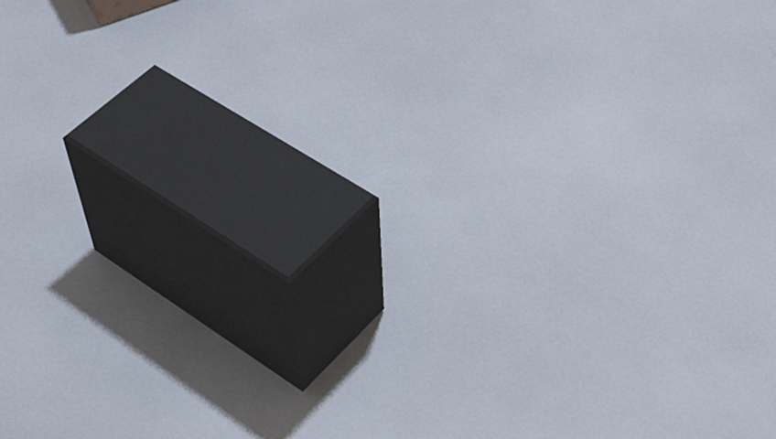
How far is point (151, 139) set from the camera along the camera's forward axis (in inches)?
12.43

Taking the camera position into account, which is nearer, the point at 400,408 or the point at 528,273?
the point at 400,408

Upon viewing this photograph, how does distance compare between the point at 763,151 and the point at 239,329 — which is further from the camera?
the point at 763,151

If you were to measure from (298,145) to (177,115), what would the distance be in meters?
0.05

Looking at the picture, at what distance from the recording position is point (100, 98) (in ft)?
1.25

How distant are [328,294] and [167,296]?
0.05 meters

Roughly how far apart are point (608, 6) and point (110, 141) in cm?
14.9

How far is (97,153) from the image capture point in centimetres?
31.4

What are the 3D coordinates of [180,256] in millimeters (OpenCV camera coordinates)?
(-44, 8, 317)

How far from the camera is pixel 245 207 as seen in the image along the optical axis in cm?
30.3

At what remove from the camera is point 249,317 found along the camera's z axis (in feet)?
1.03

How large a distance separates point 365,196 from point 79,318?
3.04 inches

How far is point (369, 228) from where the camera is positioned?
308 millimetres

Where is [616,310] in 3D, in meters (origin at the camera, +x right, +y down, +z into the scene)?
(0.051, 0.020, 0.333)

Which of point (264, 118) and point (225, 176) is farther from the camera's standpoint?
point (264, 118)

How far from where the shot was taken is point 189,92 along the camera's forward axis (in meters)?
0.32

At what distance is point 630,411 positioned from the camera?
0.32 meters
